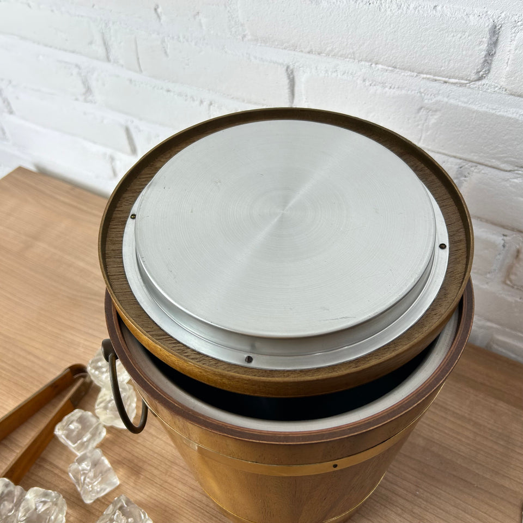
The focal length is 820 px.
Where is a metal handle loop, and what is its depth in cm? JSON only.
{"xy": [116, 390], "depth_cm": 47.6}
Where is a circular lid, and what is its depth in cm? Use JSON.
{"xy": [283, 251], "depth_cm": 42.9}
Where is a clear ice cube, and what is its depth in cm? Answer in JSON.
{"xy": [92, 475], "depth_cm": 56.6}
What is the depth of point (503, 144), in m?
0.550
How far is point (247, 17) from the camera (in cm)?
59.0
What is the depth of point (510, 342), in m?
0.662
